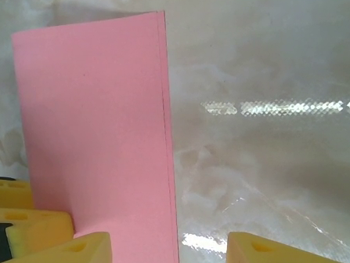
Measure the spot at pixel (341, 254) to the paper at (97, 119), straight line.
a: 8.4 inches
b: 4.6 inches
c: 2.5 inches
b
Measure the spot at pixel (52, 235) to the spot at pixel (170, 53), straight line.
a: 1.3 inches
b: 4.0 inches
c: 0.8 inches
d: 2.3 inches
b
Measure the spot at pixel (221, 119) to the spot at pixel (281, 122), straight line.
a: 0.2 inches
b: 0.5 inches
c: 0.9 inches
c
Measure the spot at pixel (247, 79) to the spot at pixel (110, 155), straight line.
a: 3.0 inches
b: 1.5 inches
a
